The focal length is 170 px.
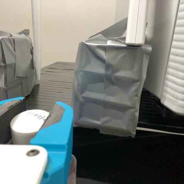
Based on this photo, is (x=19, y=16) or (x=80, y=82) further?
(x=19, y=16)

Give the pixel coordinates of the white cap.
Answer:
[27,124]

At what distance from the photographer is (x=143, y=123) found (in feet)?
0.804

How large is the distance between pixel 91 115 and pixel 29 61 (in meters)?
0.181

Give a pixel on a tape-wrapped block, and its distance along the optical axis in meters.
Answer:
(108, 86), 0.209 meters

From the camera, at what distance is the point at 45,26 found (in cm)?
86.2

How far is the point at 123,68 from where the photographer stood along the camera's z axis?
197 millimetres

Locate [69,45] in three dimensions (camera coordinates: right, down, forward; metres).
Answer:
(-0.115, -0.244, 0.872)

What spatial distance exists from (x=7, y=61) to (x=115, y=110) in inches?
7.05

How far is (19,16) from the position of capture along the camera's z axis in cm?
87.3

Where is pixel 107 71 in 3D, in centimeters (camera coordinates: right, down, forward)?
(1.8, -2.5, 20.1)

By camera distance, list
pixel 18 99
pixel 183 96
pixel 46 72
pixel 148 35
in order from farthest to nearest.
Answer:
pixel 46 72, pixel 148 35, pixel 183 96, pixel 18 99

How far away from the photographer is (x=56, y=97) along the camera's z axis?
0.290 m

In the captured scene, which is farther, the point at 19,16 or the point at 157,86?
the point at 19,16

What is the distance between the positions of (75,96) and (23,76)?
0.141 m

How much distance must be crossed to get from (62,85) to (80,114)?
0.134 meters

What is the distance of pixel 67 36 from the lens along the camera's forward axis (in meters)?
0.858

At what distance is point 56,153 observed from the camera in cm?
7.0

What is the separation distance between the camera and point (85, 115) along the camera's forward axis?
23.2 cm
